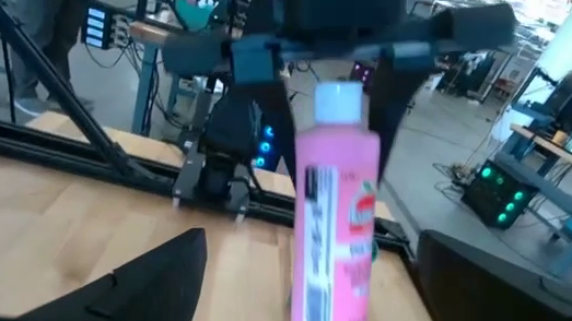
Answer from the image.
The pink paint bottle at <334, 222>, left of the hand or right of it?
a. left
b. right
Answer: b
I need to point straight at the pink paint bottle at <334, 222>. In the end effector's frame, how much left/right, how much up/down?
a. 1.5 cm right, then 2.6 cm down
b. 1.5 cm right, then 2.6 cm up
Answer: a
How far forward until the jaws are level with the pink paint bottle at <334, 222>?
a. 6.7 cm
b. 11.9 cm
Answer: a
